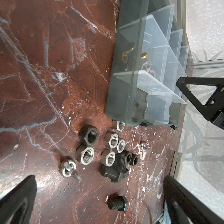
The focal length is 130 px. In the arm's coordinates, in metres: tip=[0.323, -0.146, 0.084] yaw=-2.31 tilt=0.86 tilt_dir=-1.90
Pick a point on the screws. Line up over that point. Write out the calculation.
Screws: at (111, 173)
Where the gripper would land: (51, 151)
Error right in the picture ≈ 0.091 m
Error up in the picture ≈ -0.063 m
Picture right, in the arm's axes = (cos(yaw), sin(yaw)) = (cos(-2.31), sin(-2.31)) = (-0.674, -0.739)
Picture up, in the arm's axes = (-sin(yaw), cos(yaw)) = (0.739, -0.674)
Move = error right × picture right + error up × picture up = 0.091 × (-0.674, -0.739) + (-0.063) × (0.739, -0.674) = (-0.108, -0.025) m
Target = tip + move = (0.323, -0.146) + (-0.108, -0.025) = (0.215, -0.171) m
Distance to move = √((-0.108)² + (-0.025)²) = 0.111 m
Lined up before moving (within 0.02 m)? 0.111 ≥ 0.02, so no
